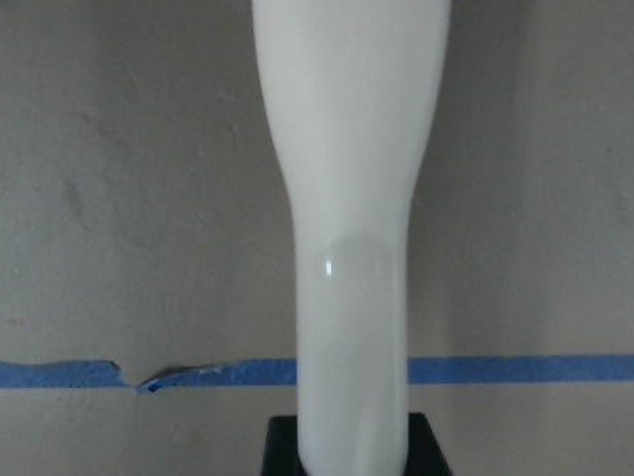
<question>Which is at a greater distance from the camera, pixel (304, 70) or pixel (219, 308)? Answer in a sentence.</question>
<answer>I think pixel (219, 308).</answer>
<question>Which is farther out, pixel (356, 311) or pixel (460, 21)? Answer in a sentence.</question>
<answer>That's pixel (460, 21).</answer>
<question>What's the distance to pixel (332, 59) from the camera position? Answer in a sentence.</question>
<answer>The depth is 118mm.</answer>
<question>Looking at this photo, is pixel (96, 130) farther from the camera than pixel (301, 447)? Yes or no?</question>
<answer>yes</answer>
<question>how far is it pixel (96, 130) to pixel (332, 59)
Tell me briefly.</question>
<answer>Straight line: 89mm.</answer>
